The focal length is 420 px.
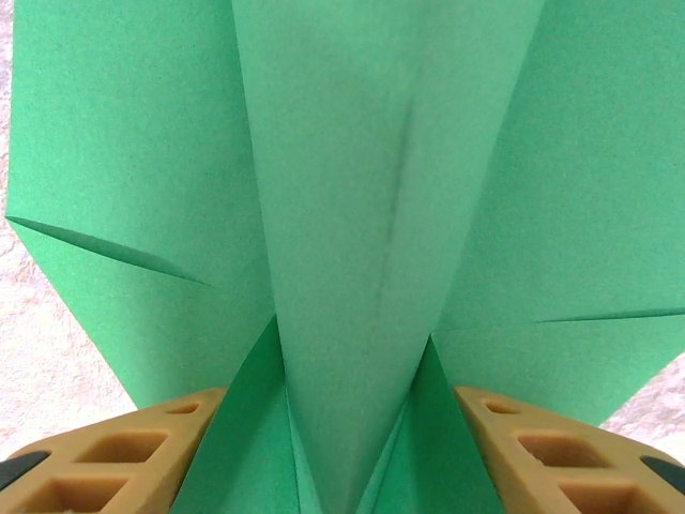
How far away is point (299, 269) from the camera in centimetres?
7.3

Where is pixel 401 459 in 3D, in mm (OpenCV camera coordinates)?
(12, 41, 84)

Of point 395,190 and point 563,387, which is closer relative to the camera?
point 395,190

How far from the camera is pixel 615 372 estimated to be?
0.086 metres

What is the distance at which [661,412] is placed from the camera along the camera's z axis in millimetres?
91

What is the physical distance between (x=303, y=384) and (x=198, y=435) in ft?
0.067

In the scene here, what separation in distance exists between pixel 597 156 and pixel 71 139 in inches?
3.86

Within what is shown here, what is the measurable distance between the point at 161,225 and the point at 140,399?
0.041 meters

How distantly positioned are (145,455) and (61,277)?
41 mm

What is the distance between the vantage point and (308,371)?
79 millimetres

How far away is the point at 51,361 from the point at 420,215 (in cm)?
8.7

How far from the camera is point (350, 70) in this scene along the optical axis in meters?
0.059

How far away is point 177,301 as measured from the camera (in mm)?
88

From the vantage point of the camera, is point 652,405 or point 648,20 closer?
point 648,20

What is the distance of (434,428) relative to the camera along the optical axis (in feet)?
0.246

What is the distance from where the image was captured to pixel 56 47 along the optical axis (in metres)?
0.075

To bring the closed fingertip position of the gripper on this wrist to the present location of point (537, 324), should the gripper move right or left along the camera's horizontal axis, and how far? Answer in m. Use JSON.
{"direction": "right", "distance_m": 0.040}

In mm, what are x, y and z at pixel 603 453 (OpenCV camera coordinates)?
(41, 31, 65)

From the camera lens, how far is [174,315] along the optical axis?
8.9cm

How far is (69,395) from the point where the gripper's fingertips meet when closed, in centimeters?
6.2

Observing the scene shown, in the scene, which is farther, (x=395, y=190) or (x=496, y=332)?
(x=496, y=332)

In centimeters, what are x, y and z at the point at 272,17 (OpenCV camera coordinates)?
(-1.0, -3.5, 6.3)

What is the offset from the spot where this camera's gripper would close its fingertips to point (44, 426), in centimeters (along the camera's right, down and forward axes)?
(-7.0, 0.6, 0.4)
